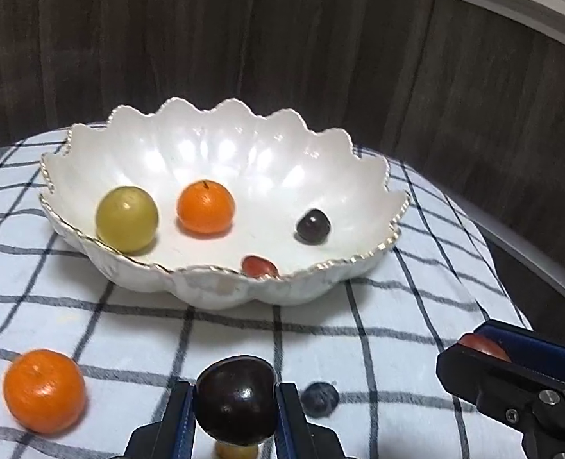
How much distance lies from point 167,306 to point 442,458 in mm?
200

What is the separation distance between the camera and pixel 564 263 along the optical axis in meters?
0.503

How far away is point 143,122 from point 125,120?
0.066ft

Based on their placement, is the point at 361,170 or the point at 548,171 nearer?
the point at 361,170

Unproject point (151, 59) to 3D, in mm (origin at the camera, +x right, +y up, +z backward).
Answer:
(-224, 317, -645)

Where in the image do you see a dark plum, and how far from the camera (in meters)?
[236, 400], 0.101 meters

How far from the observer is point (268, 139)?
0.409m

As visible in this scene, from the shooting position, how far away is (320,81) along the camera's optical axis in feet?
2.331

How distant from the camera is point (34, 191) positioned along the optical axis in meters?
0.331

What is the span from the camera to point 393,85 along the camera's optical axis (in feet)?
2.024

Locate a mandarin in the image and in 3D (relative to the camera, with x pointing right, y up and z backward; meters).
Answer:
(43, 390), at (-0.112, -0.073, -0.149)

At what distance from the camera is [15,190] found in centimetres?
32.7

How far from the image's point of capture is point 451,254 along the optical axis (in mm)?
360

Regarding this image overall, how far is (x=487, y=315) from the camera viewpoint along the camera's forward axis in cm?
28.7

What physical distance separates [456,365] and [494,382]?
17mm

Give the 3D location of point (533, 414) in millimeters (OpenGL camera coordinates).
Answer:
(73, -47, -86)

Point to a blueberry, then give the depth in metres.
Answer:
(319, 397), 0.200 metres

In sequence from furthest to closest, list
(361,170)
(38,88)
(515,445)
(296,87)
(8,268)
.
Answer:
(296,87), (38,88), (361,170), (8,268), (515,445)

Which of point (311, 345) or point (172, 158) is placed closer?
point (311, 345)

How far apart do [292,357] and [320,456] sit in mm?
155
